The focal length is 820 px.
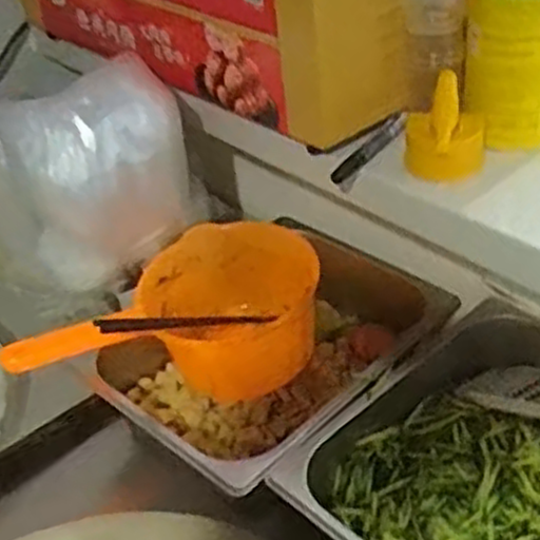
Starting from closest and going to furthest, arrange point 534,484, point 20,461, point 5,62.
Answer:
point 534,484
point 20,461
point 5,62

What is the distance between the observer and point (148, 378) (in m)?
0.901

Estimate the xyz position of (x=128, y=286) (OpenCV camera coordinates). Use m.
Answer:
(-0.156, 0.019, 0.926)

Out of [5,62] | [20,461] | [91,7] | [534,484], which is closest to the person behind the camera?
[534,484]

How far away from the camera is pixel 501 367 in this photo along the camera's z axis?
81.3 centimetres

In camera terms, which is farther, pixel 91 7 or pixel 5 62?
pixel 5 62

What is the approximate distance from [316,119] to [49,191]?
28.1cm

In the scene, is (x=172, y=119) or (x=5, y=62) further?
(x=5, y=62)

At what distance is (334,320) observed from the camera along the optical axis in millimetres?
923

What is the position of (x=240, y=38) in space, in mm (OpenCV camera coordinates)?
(-27, -223, 805)

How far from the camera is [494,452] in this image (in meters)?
0.724

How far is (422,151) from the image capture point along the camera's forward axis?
743 millimetres

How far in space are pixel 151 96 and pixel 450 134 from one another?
304mm

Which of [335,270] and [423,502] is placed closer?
[423,502]

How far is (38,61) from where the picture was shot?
1.128 meters

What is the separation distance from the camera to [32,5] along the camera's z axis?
1145 millimetres

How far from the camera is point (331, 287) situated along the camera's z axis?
3.158ft

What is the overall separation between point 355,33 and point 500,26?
0.435 ft

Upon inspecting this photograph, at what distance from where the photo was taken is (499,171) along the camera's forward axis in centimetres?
72.6

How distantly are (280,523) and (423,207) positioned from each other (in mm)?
343

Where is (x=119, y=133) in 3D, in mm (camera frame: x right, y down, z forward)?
(-151, -137, 852)

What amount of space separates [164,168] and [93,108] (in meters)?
0.102

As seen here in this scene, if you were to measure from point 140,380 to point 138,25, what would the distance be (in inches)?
15.83
